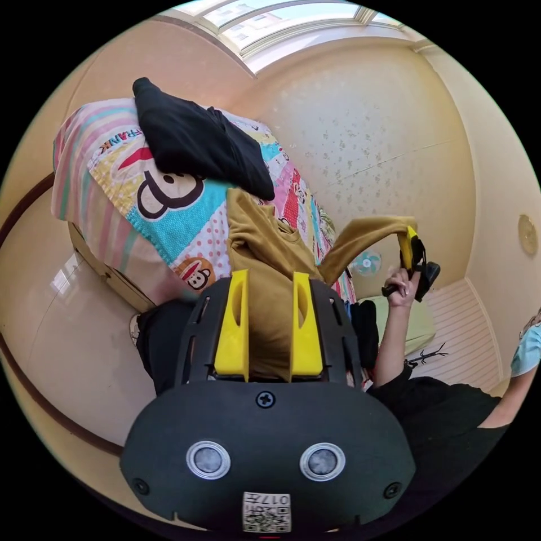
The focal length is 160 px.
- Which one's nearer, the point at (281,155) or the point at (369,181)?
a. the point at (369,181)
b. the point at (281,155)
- b
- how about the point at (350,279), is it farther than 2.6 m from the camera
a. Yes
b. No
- b
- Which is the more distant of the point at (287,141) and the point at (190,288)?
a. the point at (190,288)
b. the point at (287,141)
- b
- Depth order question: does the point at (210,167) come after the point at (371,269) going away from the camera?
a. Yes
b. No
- b
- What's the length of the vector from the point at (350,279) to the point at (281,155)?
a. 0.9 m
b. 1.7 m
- b
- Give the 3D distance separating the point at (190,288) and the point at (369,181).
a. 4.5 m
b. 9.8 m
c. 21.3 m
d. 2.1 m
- d
